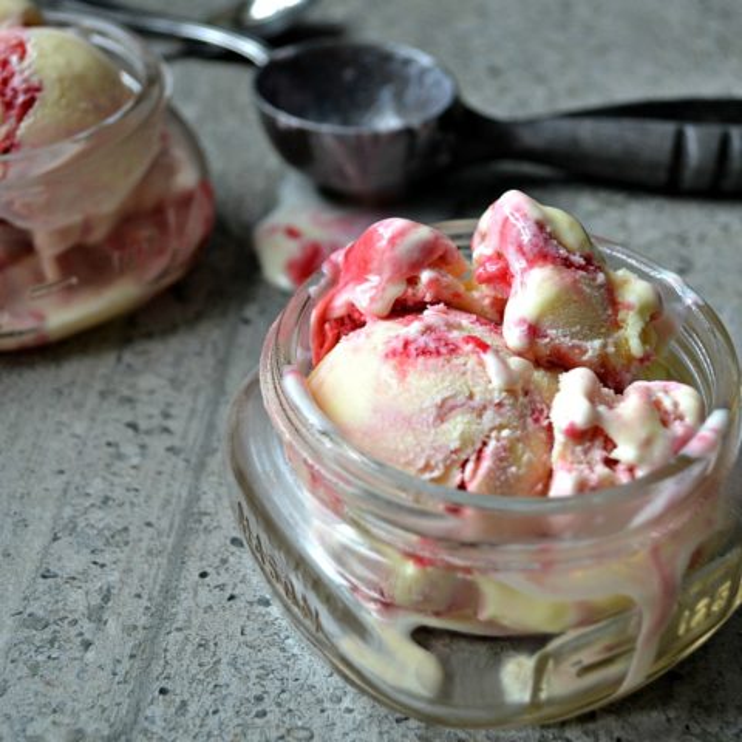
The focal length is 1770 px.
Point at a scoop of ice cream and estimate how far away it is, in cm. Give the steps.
Pixel: (441, 401)
Endpoints: (330, 354), (549, 447)
Size in the image = √((549 − 330)² + (447 − 354)²) = 238 px
Actual size ≈ 4.2 cm
Depth = focal length × actual size / size in the image = 1770 × 4.2 / 238 = 31.2 cm
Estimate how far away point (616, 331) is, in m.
0.321
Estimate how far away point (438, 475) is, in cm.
30.5
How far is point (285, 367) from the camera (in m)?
0.322
